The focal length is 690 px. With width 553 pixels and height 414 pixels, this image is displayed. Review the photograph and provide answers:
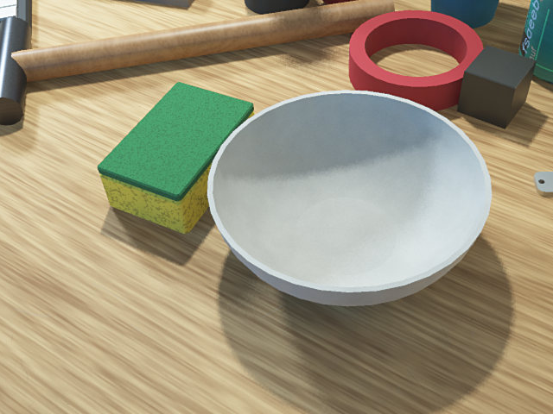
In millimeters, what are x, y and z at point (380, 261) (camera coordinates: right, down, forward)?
(62, 33, 411)

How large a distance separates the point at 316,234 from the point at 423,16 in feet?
0.738

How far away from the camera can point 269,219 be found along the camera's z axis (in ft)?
1.416

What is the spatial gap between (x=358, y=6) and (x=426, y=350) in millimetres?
305

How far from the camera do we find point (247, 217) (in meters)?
0.420

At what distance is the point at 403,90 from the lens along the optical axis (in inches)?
19.45

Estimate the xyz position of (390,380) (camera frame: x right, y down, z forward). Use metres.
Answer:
(0.060, 0.091, 0.363)

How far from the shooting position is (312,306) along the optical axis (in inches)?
15.62

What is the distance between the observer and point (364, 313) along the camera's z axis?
0.392 metres

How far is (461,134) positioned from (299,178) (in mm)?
106

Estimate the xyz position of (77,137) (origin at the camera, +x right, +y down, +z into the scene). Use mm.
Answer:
(-147, -51, 508)

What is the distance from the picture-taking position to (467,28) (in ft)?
1.749

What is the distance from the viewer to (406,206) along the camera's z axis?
0.436m

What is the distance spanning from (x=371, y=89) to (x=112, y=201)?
0.669ft

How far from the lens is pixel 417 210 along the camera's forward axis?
0.430 meters

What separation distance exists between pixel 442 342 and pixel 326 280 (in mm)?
73

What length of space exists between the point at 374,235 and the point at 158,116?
16.3cm

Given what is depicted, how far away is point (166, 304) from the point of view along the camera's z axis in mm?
403
